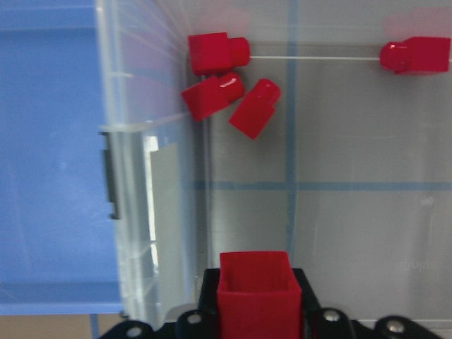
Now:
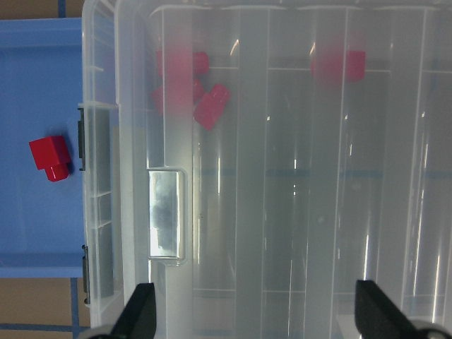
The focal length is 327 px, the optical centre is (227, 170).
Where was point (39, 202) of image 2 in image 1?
[44, 223]
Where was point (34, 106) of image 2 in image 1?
[30, 107]
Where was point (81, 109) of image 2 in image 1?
[106, 134]
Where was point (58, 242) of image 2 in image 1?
[69, 269]
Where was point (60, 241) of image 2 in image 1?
[71, 268]
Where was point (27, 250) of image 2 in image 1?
[33, 278]
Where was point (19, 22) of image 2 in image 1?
out of view
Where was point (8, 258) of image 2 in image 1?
[10, 288]
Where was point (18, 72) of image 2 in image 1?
[8, 64]
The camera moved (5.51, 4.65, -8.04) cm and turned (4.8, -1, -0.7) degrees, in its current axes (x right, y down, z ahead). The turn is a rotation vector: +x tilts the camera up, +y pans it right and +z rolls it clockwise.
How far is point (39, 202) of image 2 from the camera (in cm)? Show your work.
In image 1: (44, 223)
Lens distortion: small
Corrected for the turn = (44, 223) rotated by (-4.8, 1, 0.7) degrees = (48, 249)
Disparity in y = 249 - 202 = 47 px
Pixels from centre = 249 - 170 = 79 px
Depth = (focal length × move down - pixels from centre × move ahead) / disparity = (327 × 4.65 - 79 × (-8.04)) / 47 = (1520.55 - (-635.16)) / 47 = 2155.71 / 47 = 45.9 cm
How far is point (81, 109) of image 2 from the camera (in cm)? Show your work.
In image 1: (106, 134)
Lens distortion: small
Corrected for the turn = (106, 134) rotated by (-4.8, 1, 0.7) degrees = (113, 160)
Disparity in y = 160 - 109 = 51 px
Pixels from centre = 160 - 170 = -10 px
Depth = (focal length × move down - pixels from centre × move ahead) / disparity = (327 × 4.65 - (-10) × (-8.04)) / 51 = (1520.55 - 80.4) / 51 = 1440.15 / 51 = 28.2 cm
